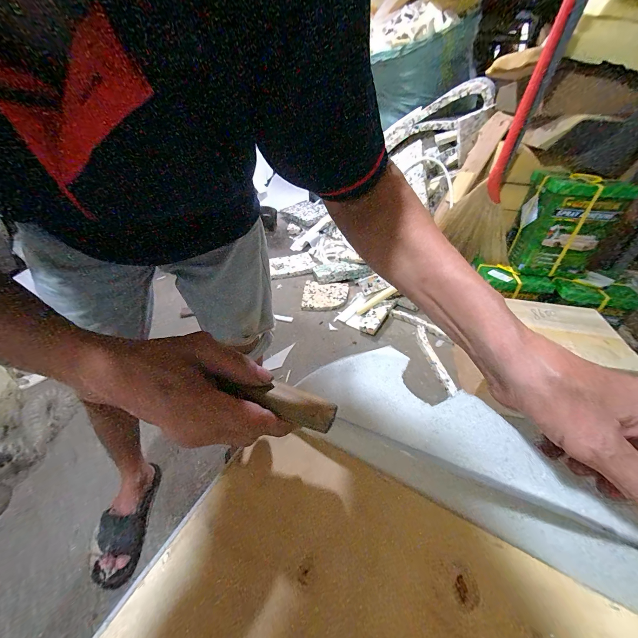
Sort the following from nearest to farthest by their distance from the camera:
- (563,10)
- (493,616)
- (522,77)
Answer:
(493,616)
(563,10)
(522,77)

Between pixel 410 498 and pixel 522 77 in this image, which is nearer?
pixel 410 498

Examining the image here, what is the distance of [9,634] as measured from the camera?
0.60m

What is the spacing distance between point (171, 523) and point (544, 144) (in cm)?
182.0

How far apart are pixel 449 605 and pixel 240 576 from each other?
5.39 inches

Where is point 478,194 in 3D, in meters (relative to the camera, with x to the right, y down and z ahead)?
(0.727, -0.567, 1.280)

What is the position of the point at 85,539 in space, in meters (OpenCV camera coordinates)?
(-0.639, 0.602, 0.765)

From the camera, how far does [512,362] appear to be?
187mm

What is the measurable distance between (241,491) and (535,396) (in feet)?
0.74

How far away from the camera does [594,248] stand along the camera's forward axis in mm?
1066

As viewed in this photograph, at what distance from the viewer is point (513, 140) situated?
115.3 centimetres

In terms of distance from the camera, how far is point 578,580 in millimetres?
188

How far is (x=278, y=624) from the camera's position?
172 millimetres

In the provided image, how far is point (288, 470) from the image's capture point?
9.48 inches

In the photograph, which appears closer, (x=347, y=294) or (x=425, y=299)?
(x=425, y=299)

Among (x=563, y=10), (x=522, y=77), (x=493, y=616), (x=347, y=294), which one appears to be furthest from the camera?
(x=347, y=294)

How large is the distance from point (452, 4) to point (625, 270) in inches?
84.26

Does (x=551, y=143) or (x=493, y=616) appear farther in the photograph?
(x=551, y=143)

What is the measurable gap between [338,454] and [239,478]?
87mm

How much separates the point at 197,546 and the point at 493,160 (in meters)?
1.62

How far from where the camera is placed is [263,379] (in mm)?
230

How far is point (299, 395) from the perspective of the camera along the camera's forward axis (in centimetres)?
23.1

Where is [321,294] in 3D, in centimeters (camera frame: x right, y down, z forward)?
(1.3, -14.1, 159.8)
